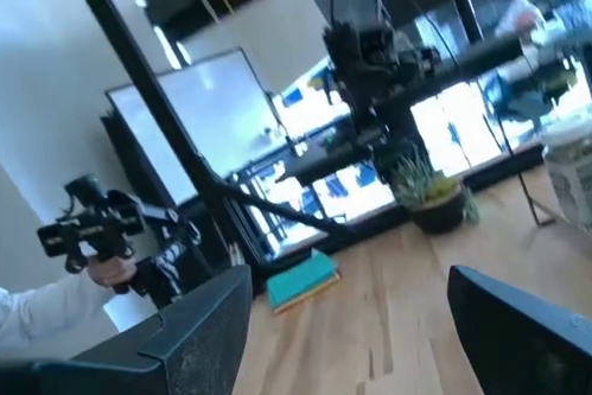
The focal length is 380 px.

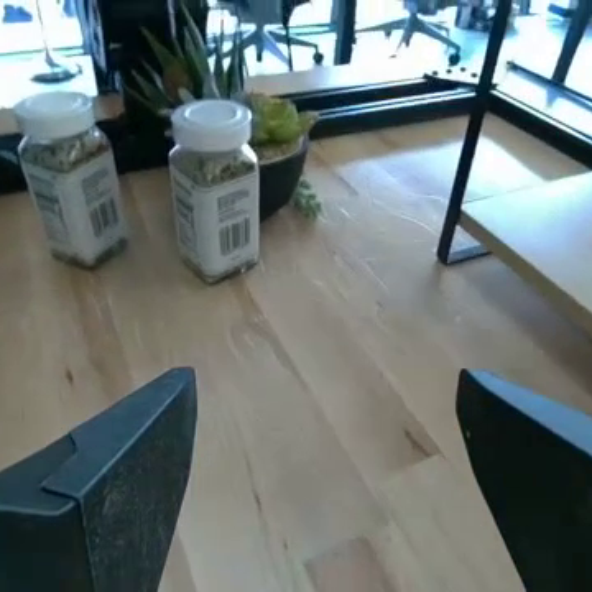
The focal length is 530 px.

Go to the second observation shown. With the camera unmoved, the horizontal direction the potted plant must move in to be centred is right.
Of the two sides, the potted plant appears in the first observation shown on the right.
